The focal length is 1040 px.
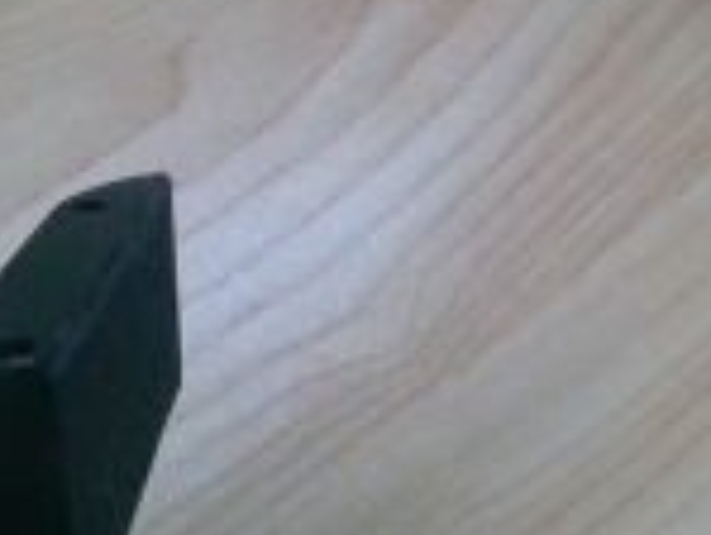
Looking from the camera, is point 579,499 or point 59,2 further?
point 59,2

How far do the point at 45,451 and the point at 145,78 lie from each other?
13.5 cm

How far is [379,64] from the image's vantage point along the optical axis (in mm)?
212

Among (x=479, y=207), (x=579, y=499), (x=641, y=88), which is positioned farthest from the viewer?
(x=641, y=88)

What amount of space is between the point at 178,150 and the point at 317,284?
36 millimetres

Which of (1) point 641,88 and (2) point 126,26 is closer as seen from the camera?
(2) point 126,26

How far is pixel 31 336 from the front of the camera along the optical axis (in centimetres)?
7.4

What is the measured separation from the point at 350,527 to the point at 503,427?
32mm

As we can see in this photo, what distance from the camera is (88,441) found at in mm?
78

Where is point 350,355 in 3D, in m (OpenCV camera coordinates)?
(-0.001, 0.015, 0.177)

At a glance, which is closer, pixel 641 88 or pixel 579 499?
pixel 579 499

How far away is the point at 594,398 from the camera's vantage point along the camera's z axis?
184 mm

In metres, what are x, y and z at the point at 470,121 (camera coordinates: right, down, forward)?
(0.023, -0.030, 0.210)

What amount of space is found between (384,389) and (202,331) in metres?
0.032

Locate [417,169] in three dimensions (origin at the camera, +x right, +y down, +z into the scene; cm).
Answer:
(1.2, -1.9, 20.0)

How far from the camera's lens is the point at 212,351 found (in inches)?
6.77

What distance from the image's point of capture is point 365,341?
0.588 ft

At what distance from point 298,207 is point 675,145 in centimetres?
8.6

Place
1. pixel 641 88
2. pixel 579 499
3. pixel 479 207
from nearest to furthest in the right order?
pixel 579 499 < pixel 479 207 < pixel 641 88

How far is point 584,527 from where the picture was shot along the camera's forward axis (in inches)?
6.74

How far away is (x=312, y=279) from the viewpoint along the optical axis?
183 mm

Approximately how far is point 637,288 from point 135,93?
0.102 meters

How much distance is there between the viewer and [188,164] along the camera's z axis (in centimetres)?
18.9
